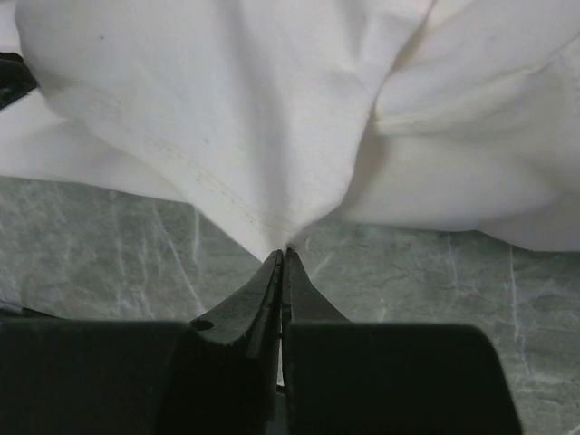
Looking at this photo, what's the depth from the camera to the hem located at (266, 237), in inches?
The camera is 6.2 in from the hem located at (266, 237).

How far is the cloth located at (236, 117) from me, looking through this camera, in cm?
About 15.1 cm.

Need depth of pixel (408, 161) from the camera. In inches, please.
About 5.2 in from the camera.

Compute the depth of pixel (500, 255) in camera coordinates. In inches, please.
It's roughly 5.8 in from the lens.

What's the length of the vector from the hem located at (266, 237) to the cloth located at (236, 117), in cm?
My estimate is 5.3 cm.

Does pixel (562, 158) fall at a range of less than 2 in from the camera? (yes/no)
No.

